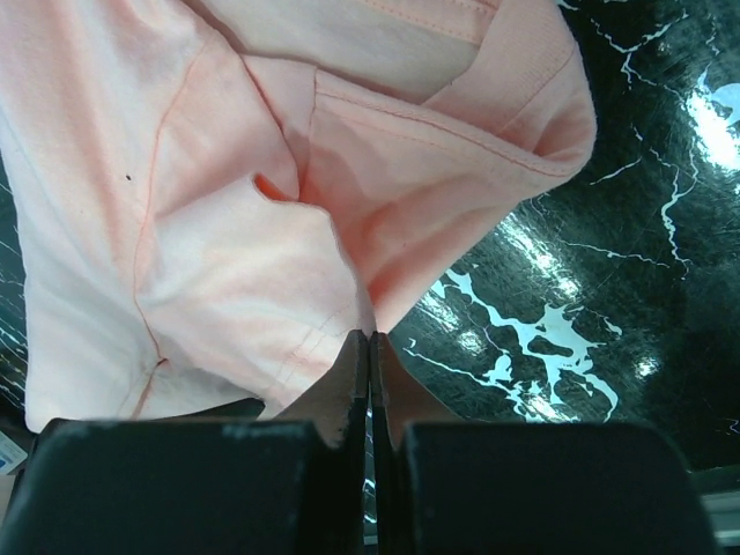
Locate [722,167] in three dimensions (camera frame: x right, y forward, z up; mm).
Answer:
(99, 128, 33)

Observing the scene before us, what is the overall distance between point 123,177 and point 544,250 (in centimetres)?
18.8

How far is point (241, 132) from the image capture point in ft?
0.566

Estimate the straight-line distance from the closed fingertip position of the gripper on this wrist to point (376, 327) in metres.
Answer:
0.041

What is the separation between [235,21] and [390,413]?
0.470ft

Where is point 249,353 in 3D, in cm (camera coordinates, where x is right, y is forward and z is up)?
(-7.0, 25.3, -4.0)

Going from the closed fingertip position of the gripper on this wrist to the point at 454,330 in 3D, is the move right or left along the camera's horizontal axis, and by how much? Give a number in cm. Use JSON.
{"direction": "right", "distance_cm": 3.8}

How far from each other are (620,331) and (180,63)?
0.191 meters

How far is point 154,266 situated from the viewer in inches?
9.14

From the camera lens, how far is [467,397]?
22.8 centimetres

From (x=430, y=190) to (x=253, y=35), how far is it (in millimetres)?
81

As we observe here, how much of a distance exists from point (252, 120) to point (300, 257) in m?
0.055

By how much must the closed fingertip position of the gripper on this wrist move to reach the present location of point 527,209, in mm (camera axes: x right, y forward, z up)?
(55, 9, 45)

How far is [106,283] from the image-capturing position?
261mm

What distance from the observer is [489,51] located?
12.6 cm

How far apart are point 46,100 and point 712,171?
248 mm

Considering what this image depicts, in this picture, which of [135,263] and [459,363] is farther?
[135,263]

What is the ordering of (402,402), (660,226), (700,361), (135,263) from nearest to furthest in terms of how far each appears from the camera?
(402,402), (660,226), (700,361), (135,263)

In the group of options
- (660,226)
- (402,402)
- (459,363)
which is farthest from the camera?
(459,363)

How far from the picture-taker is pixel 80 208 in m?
0.222

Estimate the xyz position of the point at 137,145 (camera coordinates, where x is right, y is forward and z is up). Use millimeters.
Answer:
(-102, 192, 59)

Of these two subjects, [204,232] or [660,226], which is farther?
[204,232]

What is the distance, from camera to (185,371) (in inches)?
11.75

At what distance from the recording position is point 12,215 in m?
0.303

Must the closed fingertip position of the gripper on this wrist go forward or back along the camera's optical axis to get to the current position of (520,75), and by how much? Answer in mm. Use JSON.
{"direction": "back", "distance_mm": 23}

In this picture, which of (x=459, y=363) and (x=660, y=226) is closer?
(x=660, y=226)

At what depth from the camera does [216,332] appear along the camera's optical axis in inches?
9.87
